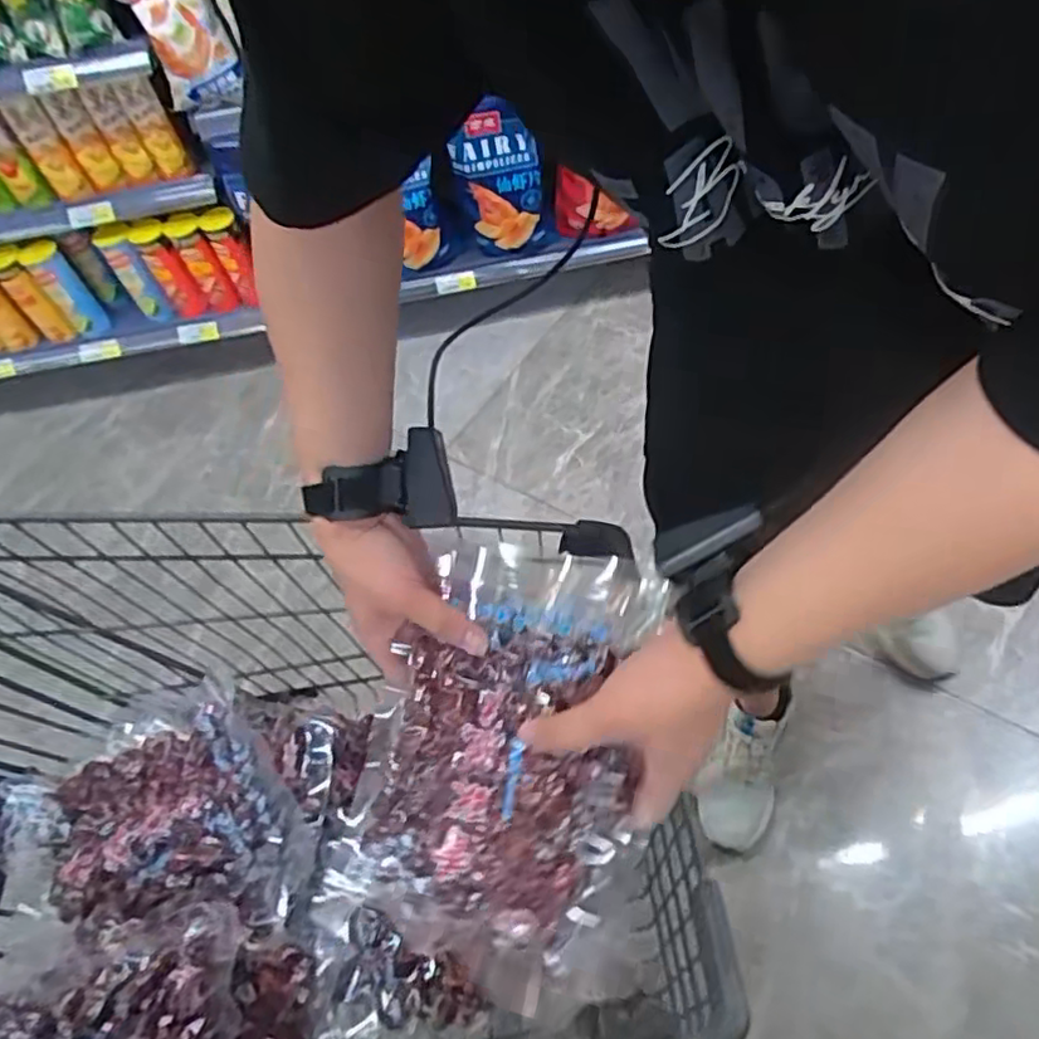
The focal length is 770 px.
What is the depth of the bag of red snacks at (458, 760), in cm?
48.6
